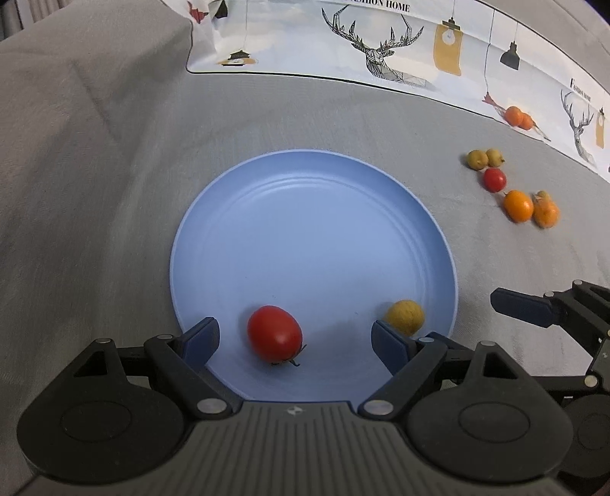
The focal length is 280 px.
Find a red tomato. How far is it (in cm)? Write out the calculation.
Position in the image: (275, 334)
Endpoints: (246, 333), (303, 337)
Apparent span = √((303 − 246)² + (337 − 333)²) = 57 px
True span ≈ 3.2 cm
Depth = focal length × true span / apparent span = 280 × 3.2 / 57 = 15.7 cm
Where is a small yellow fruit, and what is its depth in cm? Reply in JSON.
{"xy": [404, 317], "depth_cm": 16.9}
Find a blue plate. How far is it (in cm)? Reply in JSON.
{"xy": [305, 214], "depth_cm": 21.4}
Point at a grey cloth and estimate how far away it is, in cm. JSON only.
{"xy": [95, 172], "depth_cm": 16.0}
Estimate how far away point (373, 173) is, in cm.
22.2
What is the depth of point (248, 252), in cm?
19.4
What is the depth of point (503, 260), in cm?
22.9
